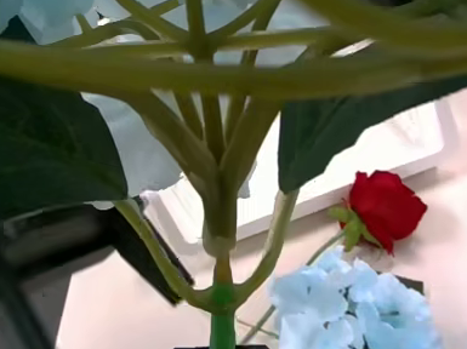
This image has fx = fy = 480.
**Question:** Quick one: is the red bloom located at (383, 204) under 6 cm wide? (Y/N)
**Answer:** N

